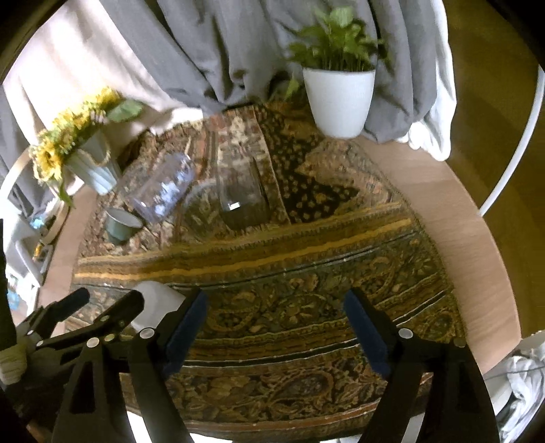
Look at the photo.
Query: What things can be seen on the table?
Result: Patterned cloth, potted plant, yellow flowers, cups, white roll
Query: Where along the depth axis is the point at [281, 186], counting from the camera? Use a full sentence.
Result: Seen from the camera, the point at [281, 186] lies at a depth of 32.3 centimetres.
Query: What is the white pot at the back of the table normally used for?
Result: It is used to hold a growing plant.
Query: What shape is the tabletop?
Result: Round
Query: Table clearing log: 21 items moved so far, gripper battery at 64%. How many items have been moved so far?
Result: 21 items
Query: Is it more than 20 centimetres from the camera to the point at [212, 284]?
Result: yes
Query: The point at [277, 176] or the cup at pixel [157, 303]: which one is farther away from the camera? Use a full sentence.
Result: Comparing how far the point at [277, 176] and the cup at pixel [157, 303] are from the camera, the farther is the point at [277, 176].
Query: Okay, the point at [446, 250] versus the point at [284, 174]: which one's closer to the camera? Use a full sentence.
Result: Of the point at [446, 250] and the point at [284, 174], the one in front from the camera's view is the point at [446, 250].
